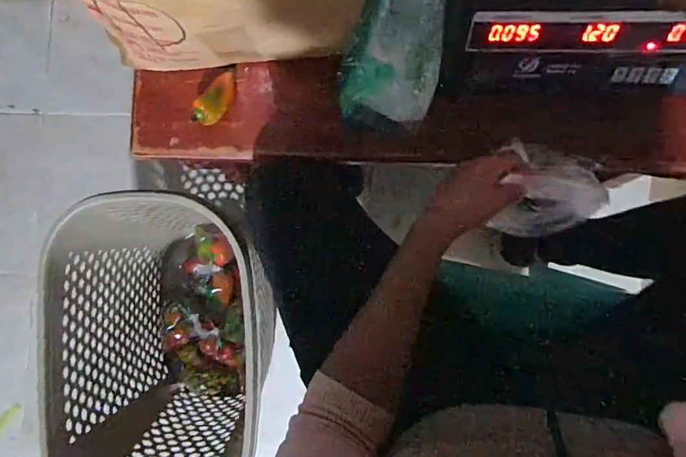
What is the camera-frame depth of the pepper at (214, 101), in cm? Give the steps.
Edges: (235, 74), (193, 118)
True span across the line of sight: about 7.8 cm
Span in the image = sqrt((235 - 193)^2 + (118 - 74)^2) = 61 px
Focal length: about 430 px
Depth = focal length * true span / span in the image = 430 * 7.8 / 61 = 55.0 cm
